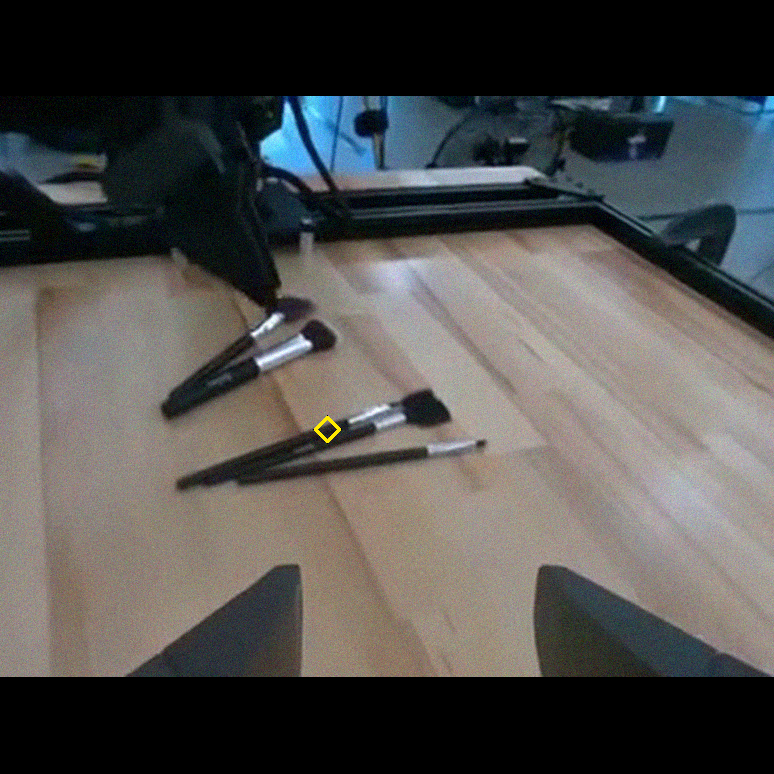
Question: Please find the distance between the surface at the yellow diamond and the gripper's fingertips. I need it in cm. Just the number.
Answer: 28

